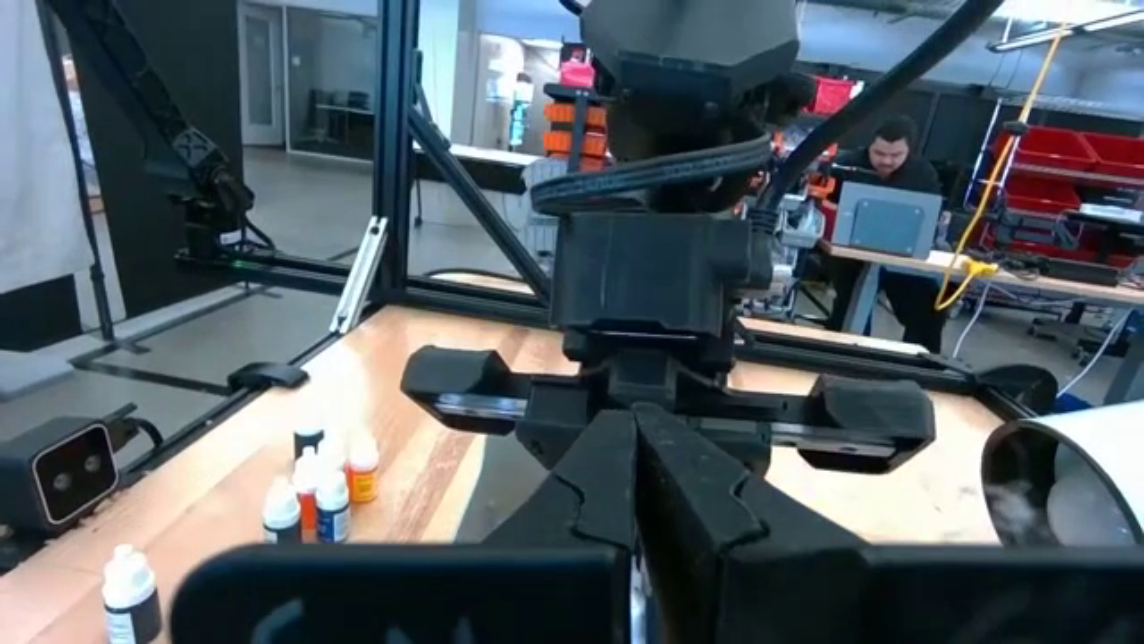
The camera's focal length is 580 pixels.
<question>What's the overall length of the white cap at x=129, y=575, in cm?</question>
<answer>The maximum extent of the white cap at x=129, y=575 is roughly 2.5cm.</answer>
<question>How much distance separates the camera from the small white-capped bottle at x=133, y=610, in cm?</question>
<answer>By my estimate, the small white-capped bottle at x=133, y=610 is 25.0cm from the camera.</answer>
